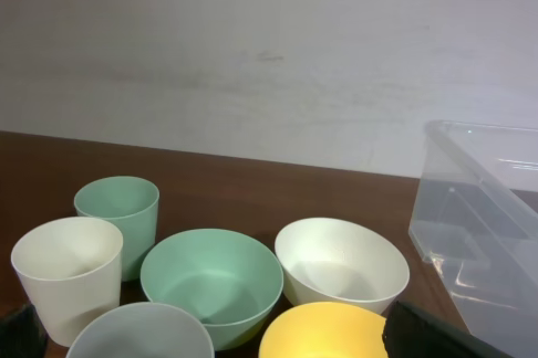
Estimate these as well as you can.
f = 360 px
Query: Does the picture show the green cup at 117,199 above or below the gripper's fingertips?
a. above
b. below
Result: a
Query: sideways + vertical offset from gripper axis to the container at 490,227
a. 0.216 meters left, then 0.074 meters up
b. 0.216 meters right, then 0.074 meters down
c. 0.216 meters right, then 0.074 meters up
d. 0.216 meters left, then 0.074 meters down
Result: b
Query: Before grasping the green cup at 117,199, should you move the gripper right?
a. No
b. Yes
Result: a
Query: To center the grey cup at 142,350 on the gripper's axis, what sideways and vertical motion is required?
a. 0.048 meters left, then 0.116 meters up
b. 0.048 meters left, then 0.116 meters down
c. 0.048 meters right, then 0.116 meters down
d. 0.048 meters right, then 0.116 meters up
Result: b
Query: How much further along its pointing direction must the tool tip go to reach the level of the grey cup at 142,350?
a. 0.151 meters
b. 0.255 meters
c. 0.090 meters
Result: c
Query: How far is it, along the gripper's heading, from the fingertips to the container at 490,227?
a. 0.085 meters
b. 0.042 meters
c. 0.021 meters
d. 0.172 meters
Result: d
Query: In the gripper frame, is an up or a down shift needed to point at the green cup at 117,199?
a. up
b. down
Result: b
